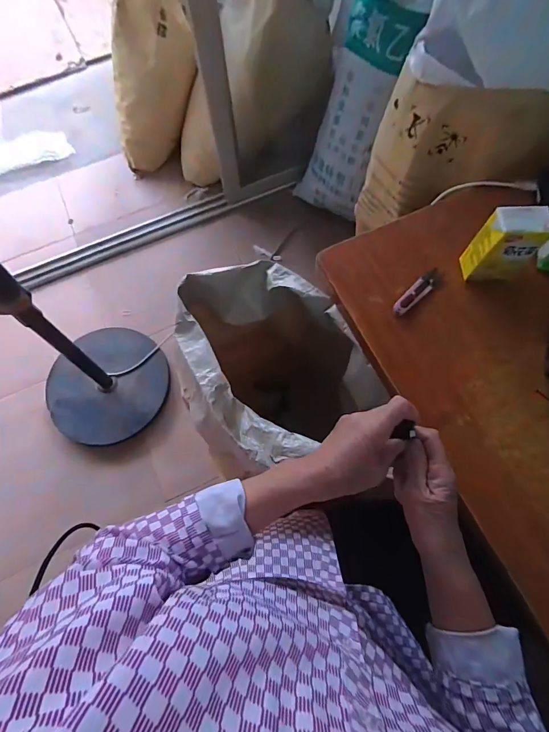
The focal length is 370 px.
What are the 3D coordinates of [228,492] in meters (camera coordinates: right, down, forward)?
(-0.044, 0.122, 0.361)

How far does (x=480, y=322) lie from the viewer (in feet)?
1.714

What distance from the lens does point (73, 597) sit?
0.252 m

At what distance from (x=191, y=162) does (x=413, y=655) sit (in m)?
1.453

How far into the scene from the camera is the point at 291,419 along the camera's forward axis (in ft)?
3.288

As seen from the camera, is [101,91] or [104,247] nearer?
[104,247]

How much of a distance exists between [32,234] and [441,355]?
1.417m

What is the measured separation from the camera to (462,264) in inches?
21.99

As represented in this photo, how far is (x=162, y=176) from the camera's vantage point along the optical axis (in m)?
1.402

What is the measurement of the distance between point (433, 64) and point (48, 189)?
1.288 meters

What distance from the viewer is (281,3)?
0.927 meters

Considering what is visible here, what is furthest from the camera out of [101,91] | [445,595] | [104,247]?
[101,91]

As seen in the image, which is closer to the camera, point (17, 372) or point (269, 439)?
point (269, 439)

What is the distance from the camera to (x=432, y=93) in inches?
25.23

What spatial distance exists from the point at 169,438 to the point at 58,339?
386 millimetres

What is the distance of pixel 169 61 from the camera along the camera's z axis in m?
1.090

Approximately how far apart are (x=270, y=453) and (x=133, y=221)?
1.153 metres

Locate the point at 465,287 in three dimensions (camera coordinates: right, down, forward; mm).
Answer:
(279, -114, 544)

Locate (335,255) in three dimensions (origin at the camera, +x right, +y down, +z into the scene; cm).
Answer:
(9.3, -16.8, 56.8)

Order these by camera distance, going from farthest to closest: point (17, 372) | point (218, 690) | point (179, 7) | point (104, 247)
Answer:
point (104, 247) > point (17, 372) > point (179, 7) > point (218, 690)

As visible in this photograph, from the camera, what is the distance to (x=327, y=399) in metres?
0.980

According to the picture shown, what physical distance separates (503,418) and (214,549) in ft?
1.285

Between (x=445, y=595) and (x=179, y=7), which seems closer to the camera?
(x=445, y=595)
